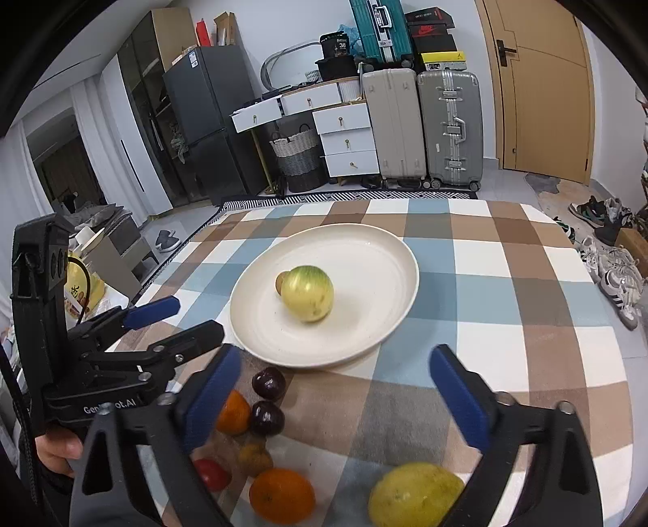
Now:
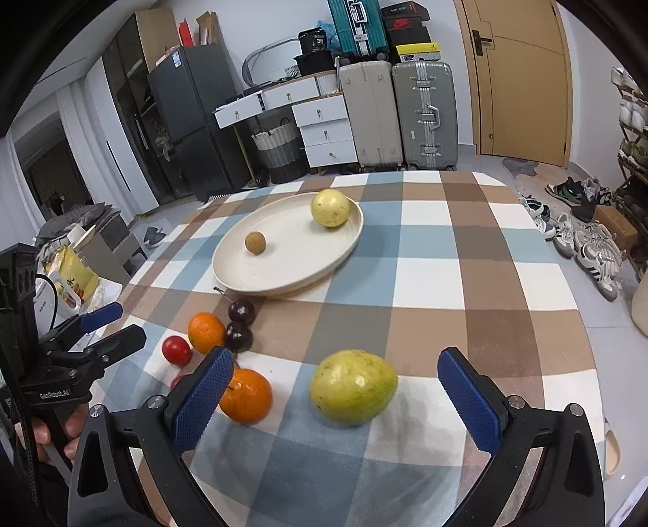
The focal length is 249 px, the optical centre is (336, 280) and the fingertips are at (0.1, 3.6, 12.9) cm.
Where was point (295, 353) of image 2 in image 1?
[340, 444]
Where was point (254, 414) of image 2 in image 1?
[294, 518]
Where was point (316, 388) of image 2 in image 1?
[379, 515]
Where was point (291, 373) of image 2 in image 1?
[335, 468]
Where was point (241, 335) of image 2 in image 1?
[271, 418]
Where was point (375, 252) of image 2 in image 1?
[429, 313]
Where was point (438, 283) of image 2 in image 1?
[504, 358]
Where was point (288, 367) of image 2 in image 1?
[331, 461]
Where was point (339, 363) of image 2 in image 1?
[409, 491]
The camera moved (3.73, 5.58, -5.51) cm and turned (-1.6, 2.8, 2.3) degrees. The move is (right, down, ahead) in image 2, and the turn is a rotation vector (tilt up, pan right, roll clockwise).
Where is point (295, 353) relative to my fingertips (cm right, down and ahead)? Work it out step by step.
In image 1: (340, 444)
Lens distortion: too large to triangulate
Depth ≈ 22.2 cm
Right of the camera ≈ -3.7 cm
Down from the camera ≈ 6.8 cm
Offset = (right, down, depth) - fingertips = (-3.7, 6.8, 22.2) - (0.1, 3.6, 12.9) = (-3.8, 3.2, 9.3) cm
If I closed now, would that point be between the fingertips? no
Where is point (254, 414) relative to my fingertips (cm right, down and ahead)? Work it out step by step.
In image 1: (294, 518)
Lens distortion: too large to triangulate
Depth ≈ 16.5 cm
Right of the camera ≈ -6.3 cm
Down from the camera ≈ 10.4 cm
Offset = (right, down, depth) - fingertips = (-6.3, 10.4, 16.5) - (0.1, 3.6, 12.9) = (-6.4, 6.8, 3.6) cm
If I closed now, would that point be between the fingertips? no
